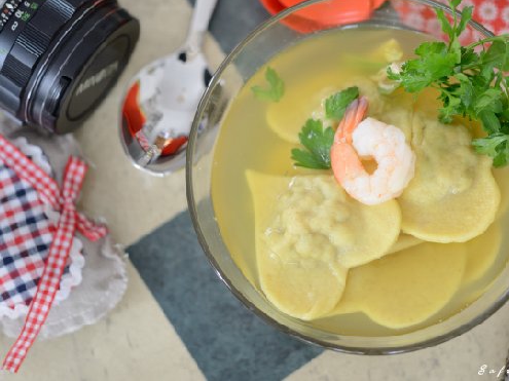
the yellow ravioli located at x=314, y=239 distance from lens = 51.7 centimeters
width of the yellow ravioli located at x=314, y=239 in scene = 6.0 centimeters
